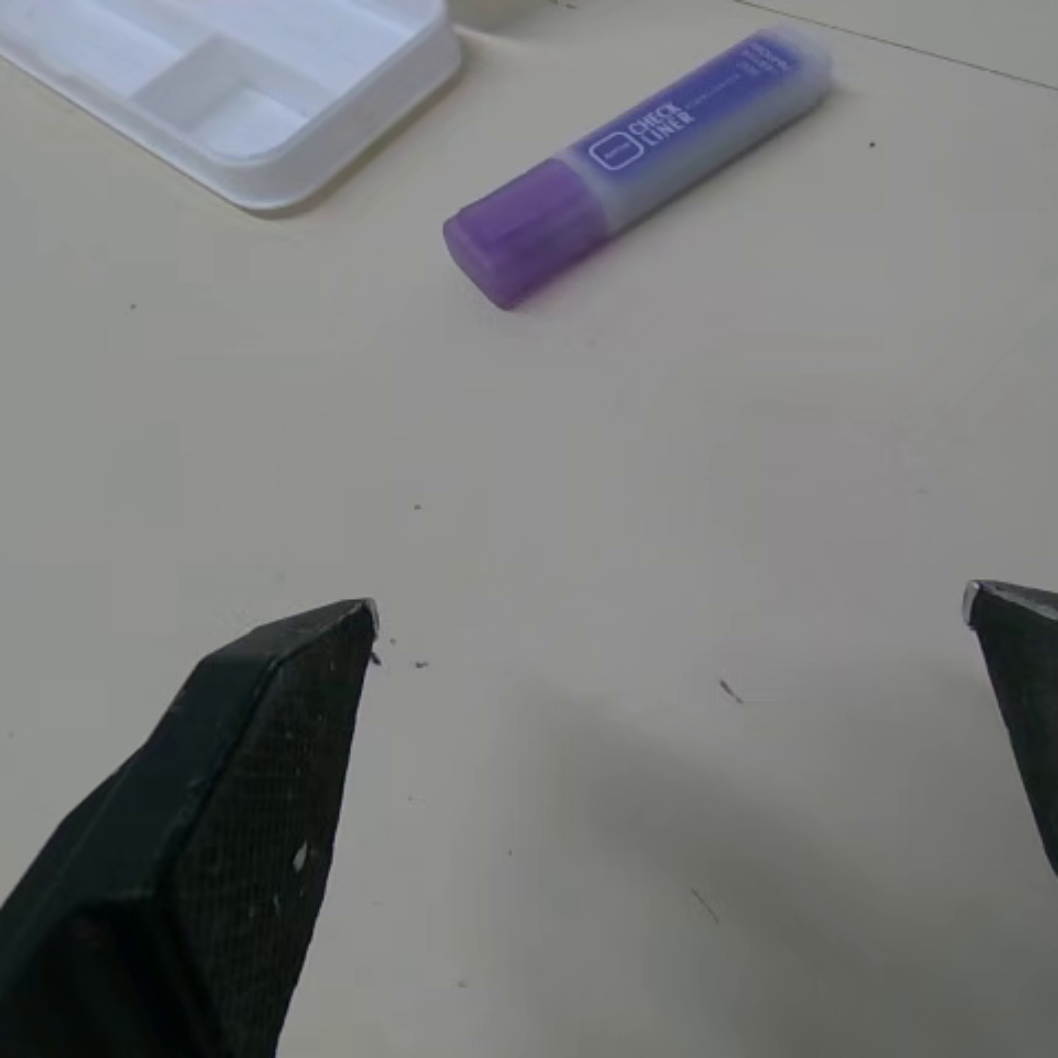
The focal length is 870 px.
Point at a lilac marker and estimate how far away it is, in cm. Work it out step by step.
Position in the image: (633, 168)
Endpoints: (615, 120), (668, 201)
Size in the image = sqrt((668 - 615)^2 + (201 - 120)^2) = 97 px
Actual size: about 2.4 cm
Depth = focal length * actual size / size in the image = 870 * 2.4 / 97 = 21.5 cm
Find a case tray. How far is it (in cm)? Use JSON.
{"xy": [228, 87], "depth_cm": 26.6}
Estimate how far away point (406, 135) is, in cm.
24.9
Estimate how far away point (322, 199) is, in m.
0.24
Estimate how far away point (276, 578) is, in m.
0.18
